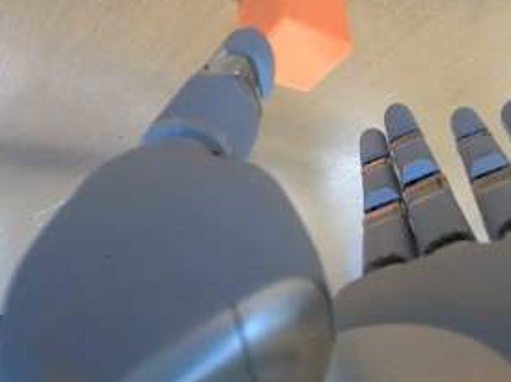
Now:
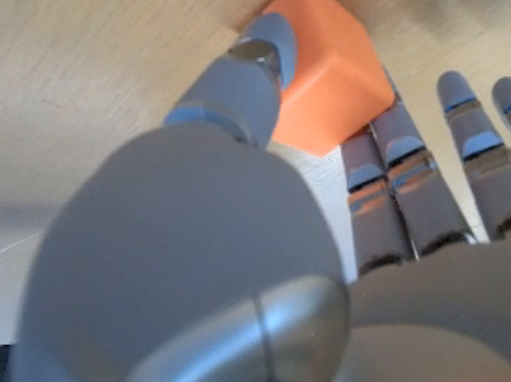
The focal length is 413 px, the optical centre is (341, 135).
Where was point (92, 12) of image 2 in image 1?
out of view
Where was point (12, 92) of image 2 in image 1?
[76, 51]
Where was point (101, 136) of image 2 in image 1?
[141, 94]
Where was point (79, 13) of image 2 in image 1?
out of view
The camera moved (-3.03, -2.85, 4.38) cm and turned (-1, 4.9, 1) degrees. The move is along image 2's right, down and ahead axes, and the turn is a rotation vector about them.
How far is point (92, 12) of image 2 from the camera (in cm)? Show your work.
Same point in image 1: out of view, so can't triangulate
Depth ≈ 14.8 cm
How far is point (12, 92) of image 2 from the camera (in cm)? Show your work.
Same point in image 1: (76, 51)
Lens distortion: small, but non-square pixels can throw off triangulation
Depth ≈ 17.8 cm
